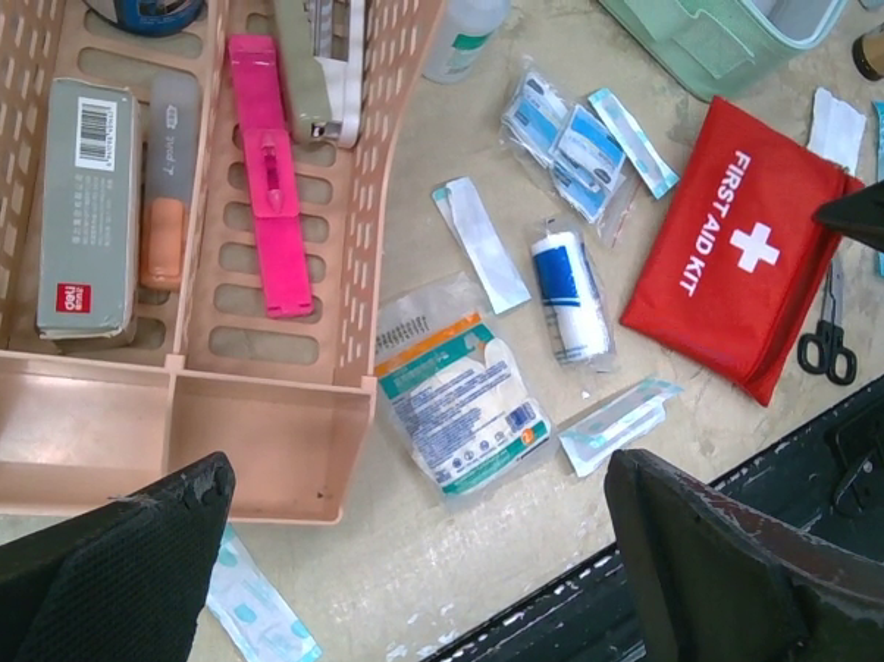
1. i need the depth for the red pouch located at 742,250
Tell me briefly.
Maybe 45.5 centimetres.
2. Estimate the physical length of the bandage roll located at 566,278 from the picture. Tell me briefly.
Probably 8.2 centimetres.
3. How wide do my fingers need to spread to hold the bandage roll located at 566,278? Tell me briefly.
That'd be about 3.3 centimetres.
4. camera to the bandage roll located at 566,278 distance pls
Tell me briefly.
About 39.8 centimetres from the camera.
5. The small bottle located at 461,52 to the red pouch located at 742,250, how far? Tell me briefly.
About 24.1 centimetres, straight-line.
